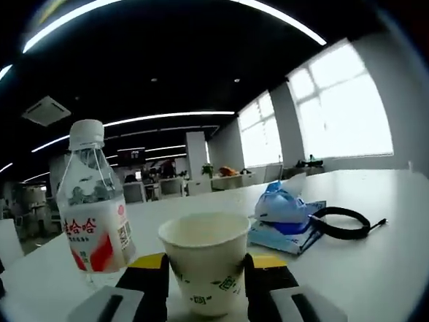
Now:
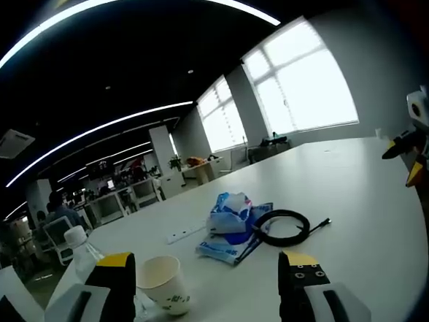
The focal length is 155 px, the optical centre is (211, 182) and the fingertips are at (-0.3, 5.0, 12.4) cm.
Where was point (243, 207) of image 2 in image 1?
[298, 196]
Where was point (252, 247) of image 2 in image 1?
[313, 239]
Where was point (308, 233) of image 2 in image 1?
[368, 230]
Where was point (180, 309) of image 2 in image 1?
[217, 309]
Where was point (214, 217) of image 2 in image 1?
[267, 200]
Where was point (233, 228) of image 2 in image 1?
[288, 215]
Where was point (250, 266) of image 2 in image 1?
[315, 258]
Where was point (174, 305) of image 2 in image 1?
[215, 297]
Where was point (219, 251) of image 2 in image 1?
[275, 238]
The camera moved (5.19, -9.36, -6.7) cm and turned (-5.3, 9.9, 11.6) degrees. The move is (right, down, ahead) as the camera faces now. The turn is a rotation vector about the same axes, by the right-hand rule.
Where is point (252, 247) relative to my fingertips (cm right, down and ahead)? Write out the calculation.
Match in image 1: (313, 239)
Lens distortion: large, but it mostly cancels out here
Corrected for the turn = (313, 239) rotated by (5.3, -9.9, -11.6) degrees = (283, 202)
Parallax in y = 202 - 247 = -45 px
Pixels from centre = 202 - 182 = 20 px
Depth = (focal length · move down - pixels from centre · move ahead) / parallax = (155 · (-9.36) - 20 · (-6.7)) / (-45) = (-1450.8 - (-134)) / (-45) = -1316.8 / (-45) = 29.3 cm
Right of the camera ≈ 8.5 cm
Down from the camera ≈ 13.5 cm
From the fingertips = (right, down, depth) - fingertips = (8.5, 13.5, 29.3) - (-0.3, 5.0, 12.4) = (8.8, 8.5, 16.9) cm
Would the fingertips close on that exact spot? no
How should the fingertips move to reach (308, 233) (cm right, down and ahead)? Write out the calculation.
Match in image 1: (368, 230)
Lens distortion: too large to triangulate
Depth by eye ≈ 25.8 cm
Right of the camera ≈ 19.8 cm
Down from the camera ≈ 10.3 cm
From the fingertips = (right, down, depth) - fingertips = (19.8, 10.3, 25.8) - (-0.3, 5.0, 12.4) = (20.1, 5.3, 13.4) cm
Would the fingertips close on that exact spot? no
